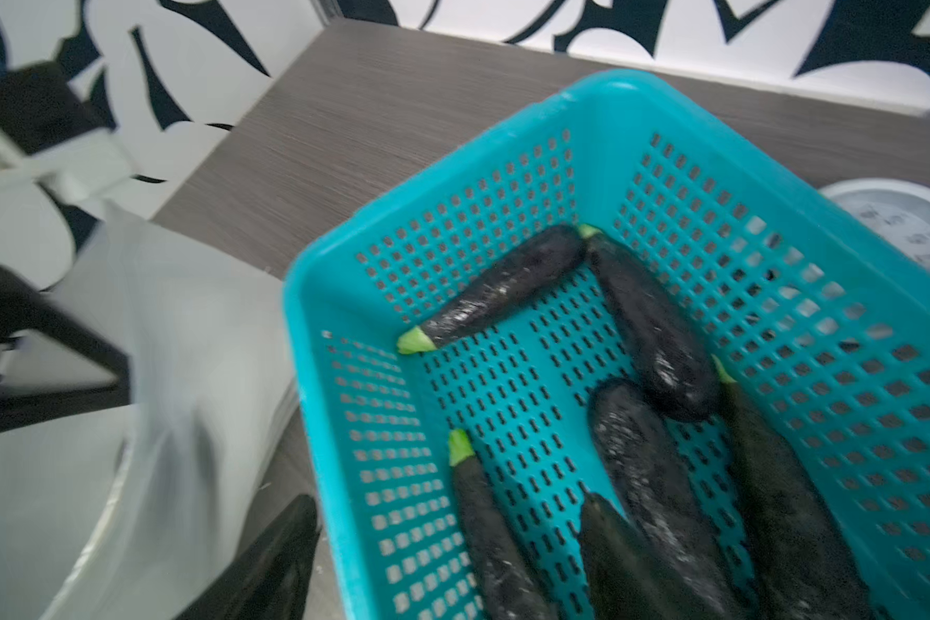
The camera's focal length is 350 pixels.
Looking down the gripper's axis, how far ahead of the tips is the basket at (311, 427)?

7.1 centimeters

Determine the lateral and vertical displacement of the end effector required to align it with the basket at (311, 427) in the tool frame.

7.4 centimeters to the left, 4.1 centimeters down

